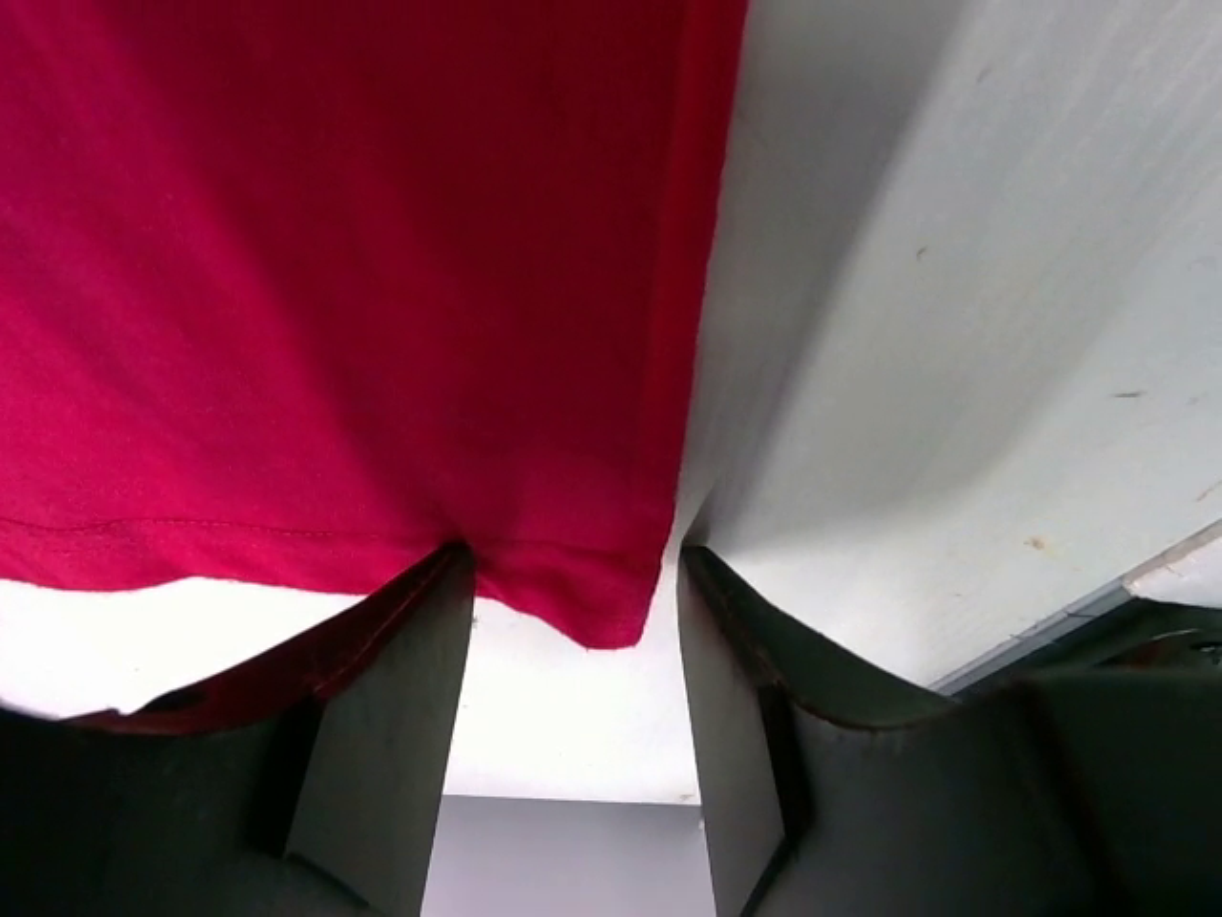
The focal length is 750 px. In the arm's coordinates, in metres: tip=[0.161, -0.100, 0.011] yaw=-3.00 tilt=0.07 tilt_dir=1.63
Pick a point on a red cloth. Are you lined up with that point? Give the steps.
Red cloth: at (354, 262)
Going straight down, the gripper lands at: (575, 555)
Error right in the picture ≈ -0.021 m
Error up in the picture ≈ 0.078 m
Picture right, in the arm's axes = (cos(yaw), sin(yaw)) = (cos(-3.00), sin(-3.00)) = (-0.990, -0.141)
Picture up, in the arm's axes = (-sin(yaw), cos(yaw)) = (0.141, -0.990)
Move = error right · picture right + error up · picture up = -0.021 · (-0.990, -0.141) + 0.078 · (0.141, -0.990) = (0.032, -0.074) m
New position = tip + move = (0.161, -0.100) + (0.032, -0.074) = (0.193, -0.174) m
Length of the move = √(0.032² + (-0.074)²) = 0.081 m
Lined up (within 0.02 m)? 0.081 ≥ 0.02, so no
